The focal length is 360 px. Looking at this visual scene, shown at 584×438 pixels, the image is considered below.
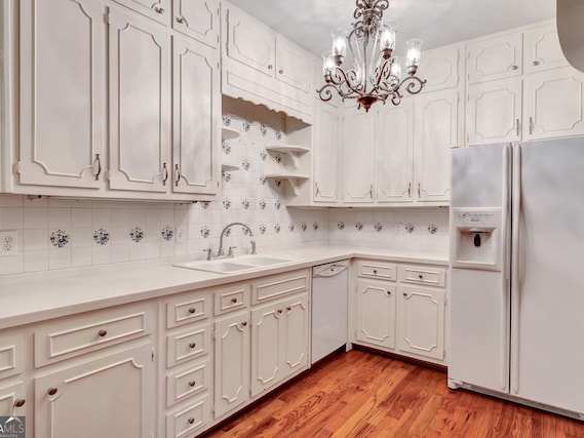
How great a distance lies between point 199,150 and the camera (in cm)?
213

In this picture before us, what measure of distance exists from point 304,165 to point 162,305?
6.24 feet

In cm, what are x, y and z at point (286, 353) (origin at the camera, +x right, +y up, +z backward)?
(-3, -90, -238)

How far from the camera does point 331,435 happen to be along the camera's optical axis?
196 centimetres

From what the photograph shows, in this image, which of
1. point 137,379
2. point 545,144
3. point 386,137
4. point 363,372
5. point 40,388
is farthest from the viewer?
point 386,137

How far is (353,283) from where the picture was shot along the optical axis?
10.1 feet

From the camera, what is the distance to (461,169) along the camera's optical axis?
237 centimetres

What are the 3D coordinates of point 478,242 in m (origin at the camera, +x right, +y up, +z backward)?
(1.23, -0.15, -2.36)

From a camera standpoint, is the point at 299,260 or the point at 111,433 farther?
the point at 299,260

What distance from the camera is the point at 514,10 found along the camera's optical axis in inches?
94.9

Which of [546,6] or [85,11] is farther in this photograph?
[546,6]

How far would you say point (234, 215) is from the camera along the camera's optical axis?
278cm

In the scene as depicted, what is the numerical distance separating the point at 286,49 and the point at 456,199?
1.72m

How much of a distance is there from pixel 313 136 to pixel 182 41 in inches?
56.3

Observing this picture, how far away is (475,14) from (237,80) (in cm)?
170

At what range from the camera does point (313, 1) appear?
7.55 feet

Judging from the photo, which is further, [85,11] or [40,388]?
[85,11]

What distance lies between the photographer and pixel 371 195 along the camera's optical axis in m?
3.31

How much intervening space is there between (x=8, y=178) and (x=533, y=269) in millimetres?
2723

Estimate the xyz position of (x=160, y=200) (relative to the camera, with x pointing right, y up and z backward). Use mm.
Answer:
(-755, 106, -2039)

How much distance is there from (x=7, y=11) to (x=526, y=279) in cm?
290

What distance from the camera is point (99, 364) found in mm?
1423

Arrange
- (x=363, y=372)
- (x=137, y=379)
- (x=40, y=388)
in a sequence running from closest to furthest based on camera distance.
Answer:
(x=40, y=388) < (x=137, y=379) < (x=363, y=372)
